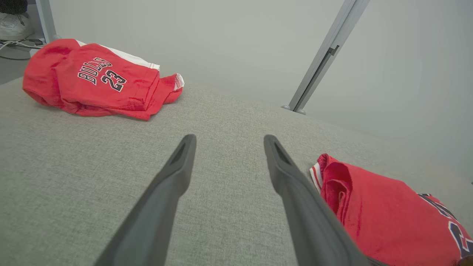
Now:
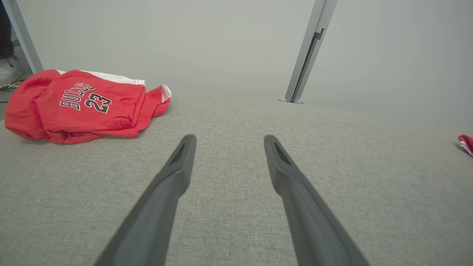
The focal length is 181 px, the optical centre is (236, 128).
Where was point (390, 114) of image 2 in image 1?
[385, 138]
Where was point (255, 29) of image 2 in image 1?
[273, 33]
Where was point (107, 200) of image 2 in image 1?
[115, 176]
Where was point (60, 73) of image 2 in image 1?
[80, 44]
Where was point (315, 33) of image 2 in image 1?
[330, 48]
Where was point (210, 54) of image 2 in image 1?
[224, 50]
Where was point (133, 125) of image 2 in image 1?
[145, 108]
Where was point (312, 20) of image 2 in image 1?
[330, 35]
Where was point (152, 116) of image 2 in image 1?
[163, 103]
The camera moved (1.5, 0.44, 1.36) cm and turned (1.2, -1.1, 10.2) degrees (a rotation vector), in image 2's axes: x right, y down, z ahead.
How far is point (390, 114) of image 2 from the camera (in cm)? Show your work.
In image 1: (385, 138)
Lens distortion: too large to triangulate
Depth ≈ 75.5 cm
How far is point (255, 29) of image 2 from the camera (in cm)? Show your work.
In image 1: (273, 33)
Lens distortion: small
With the camera's turn undone = (273, 33) rotated by (-1.2, 1.1, -10.2) degrees = (259, 32)
Disparity in x = 259 − 255 = 4 px, too small to triangulate
Depth ≈ 58.4 cm
